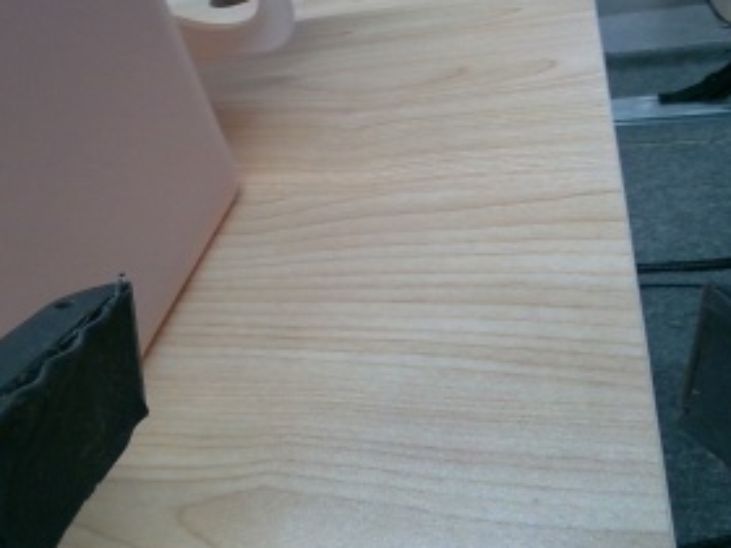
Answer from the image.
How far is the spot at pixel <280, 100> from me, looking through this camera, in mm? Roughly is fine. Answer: 299 mm
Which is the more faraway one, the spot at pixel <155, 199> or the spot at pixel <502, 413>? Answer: The spot at pixel <155, 199>
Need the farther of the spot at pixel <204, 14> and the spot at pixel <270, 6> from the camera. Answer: The spot at pixel <204, 14>
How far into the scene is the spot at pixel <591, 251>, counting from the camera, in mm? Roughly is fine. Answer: 181 mm
